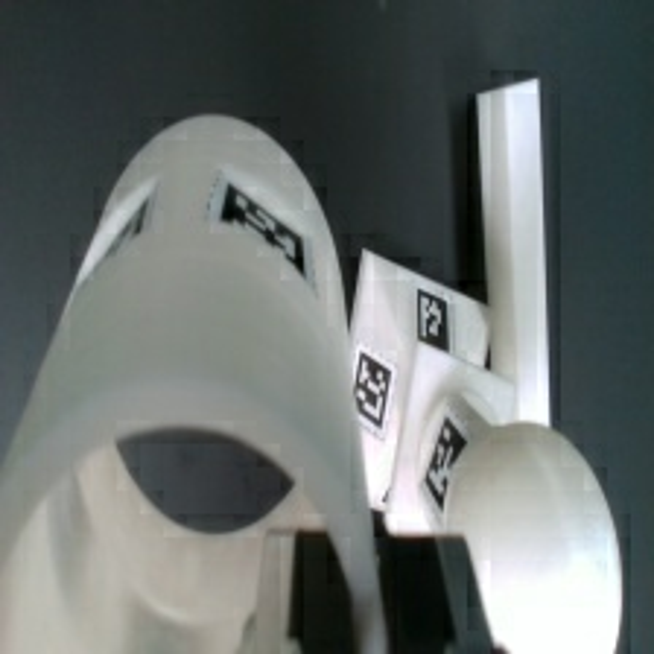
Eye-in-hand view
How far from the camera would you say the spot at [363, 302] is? Seen from the camera, the spot at [363, 302] lies at a depth of 27.2 cm.
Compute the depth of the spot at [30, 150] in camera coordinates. The spot at [30, 150] lies at roughly 23.3 cm from the camera.
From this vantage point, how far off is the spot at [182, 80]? From where the picture was taken, the spot at [182, 80] is about 24.3 cm away.
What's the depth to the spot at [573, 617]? The z-distance from the camera to the spot at [573, 617] is 15.6 cm.
